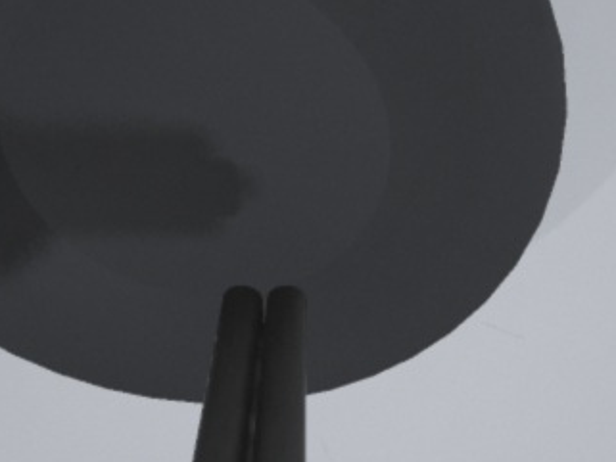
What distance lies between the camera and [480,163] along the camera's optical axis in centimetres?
14.9

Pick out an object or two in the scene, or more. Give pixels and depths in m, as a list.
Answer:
- plate [185,91]: 0.145 m

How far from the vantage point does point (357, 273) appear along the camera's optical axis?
0.184 meters

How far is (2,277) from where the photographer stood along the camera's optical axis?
0.178m

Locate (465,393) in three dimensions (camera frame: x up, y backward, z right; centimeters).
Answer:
(-7.2, -24.0, 7.0)

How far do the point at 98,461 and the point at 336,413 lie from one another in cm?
12.6

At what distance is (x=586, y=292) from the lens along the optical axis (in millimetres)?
200

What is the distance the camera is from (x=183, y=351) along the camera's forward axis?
7.96 inches

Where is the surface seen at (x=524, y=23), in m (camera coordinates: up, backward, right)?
(0.047, -0.119, 0.049)

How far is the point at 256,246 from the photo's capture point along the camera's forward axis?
181mm

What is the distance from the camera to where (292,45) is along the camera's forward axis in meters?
0.137

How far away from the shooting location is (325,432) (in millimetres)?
260
